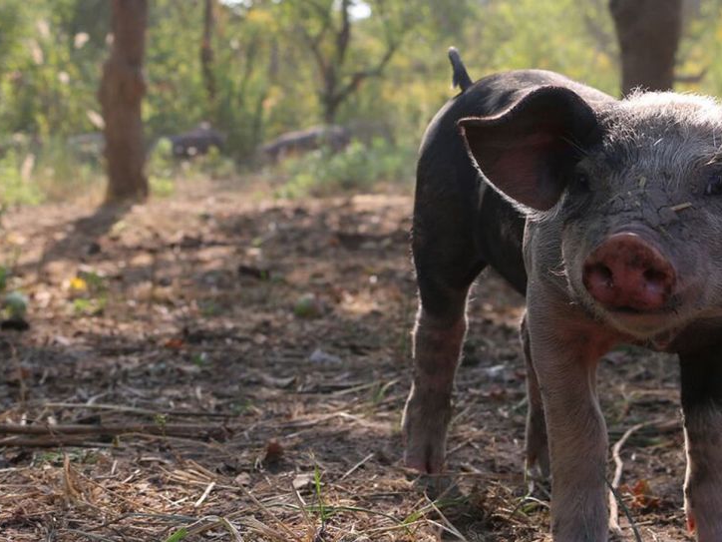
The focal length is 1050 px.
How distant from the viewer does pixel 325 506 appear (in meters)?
2.91

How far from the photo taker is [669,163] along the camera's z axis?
2.50 m

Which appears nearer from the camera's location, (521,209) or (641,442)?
(521,209)

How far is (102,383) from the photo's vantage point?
462cm

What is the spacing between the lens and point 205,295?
6.46 metres

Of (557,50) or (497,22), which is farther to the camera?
(497,22)

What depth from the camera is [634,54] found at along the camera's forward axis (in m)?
6.45

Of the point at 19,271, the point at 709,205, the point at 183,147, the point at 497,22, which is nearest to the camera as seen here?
the point at 709,205

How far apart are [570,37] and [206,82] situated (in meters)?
13.6

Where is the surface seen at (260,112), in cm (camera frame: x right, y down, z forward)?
(-158, -250, 1666)

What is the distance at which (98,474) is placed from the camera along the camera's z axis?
3360mm

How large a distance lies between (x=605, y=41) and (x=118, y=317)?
101ft

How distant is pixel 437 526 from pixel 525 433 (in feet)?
3.51

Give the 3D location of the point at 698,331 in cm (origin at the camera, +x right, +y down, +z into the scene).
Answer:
(86, 16, 267)

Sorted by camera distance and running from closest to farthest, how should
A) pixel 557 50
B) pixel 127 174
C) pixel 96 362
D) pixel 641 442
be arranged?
pixel 641 442
pixel 96 362
pixel 127 174
pixel 557 50

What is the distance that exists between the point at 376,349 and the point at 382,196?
540cm

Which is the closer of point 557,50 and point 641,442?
point 641,442

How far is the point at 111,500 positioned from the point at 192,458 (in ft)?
1.82

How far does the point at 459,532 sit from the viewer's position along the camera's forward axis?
2999 millimetres

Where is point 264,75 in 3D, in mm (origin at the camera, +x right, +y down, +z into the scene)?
(-1906, -3875, 20971)

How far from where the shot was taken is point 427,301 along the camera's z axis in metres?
3.72

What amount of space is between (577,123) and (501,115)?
21cm

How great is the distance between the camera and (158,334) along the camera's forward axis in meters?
5.58
